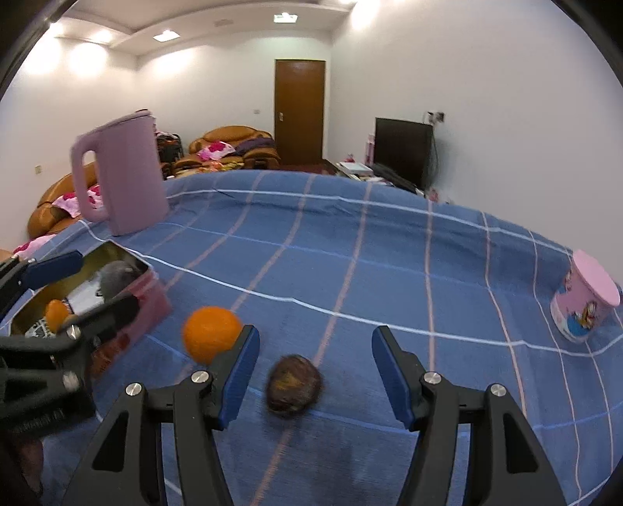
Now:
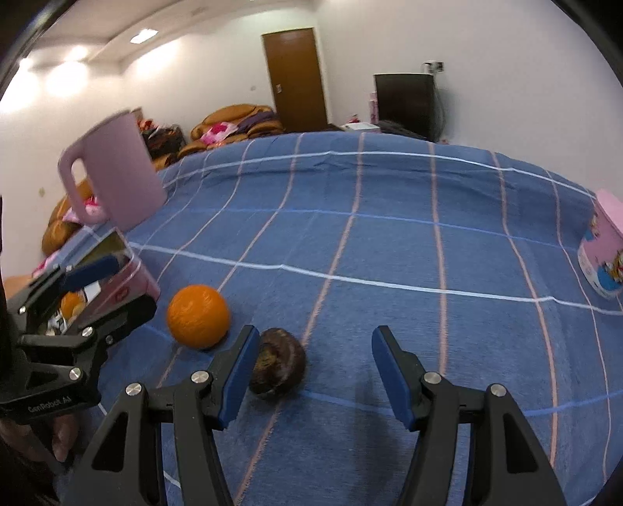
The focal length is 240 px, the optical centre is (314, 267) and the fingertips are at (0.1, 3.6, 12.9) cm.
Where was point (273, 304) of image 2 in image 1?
[286, 333]
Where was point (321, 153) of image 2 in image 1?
[329, 197]
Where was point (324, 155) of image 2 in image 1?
[332, 199]
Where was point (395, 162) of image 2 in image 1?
[397, 215]
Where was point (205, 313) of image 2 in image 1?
[225, 336]
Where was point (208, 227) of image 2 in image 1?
[216, 250]
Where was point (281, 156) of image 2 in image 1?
[291, 193]
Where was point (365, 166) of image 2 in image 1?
[369, 215]
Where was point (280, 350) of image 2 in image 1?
[300, 374]
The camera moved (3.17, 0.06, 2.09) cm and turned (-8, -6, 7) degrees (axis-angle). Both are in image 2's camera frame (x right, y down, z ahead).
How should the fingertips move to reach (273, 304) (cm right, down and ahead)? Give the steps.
Same point in image 1: (286, 333)
Lens distortion: small
Without the rotation = (286, 333) rotated by (8, 6, -7) degrees = (318, 299)
Disparity in x = 318 − 273 = 45 px
Pixels from centre = 318 − 314 = 4 px
Depth = (focal length × move right − pixels from centre × move ahead) / disparity = (240 × 3.17 − 4 × 2.09) / 45 = (760.8 − 8.36) / 45 = 752.44 / 45 = 16.7 cm
Right of the camera = (x − centre x) × depth / focal length = (273 − 314) × 16.7 / 240 = -2.9 cm
Down from the camera = (y − centre y) × depth / focal length = (304 − 267) × 16.7 / 240 = 2.6 cm
Offset = (right, down, depth) − fingertips = (-2.9, 2.6, 16.7) − (0.1, 3.6, 12.9) = (-3.0, -1.0, 3.8) cm
Between the fingers? no
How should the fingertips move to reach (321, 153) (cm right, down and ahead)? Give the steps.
Same point in image 1: (329, 197)
Lens distortion: small
Without the rotation = (329, 197) rotated by (8, 6, -7) degrees = (345, 155)
Disparity in x = 345 − 321 = 24 px
Pixels from centre = 345 − 314 = 31 px
Depth = (focal length × move right − pixels from centre × move ahead) / disparity = (240 × 3.17 − 31 × 2.09) / 24 = (760.8 − 64.79) / 24 = 696.01 / 24 = 29.0 cm
Right of the camera ≈ 0.9 cm
Down from the camera ≈ -15.0 cm
Offset = (right, down, depth) − fingertips = (0.9, -15.0, 29.0) − (0.1, 3.6, 12.9) = (0.8, -18.6, 16.1) cm
Between the fingers? no
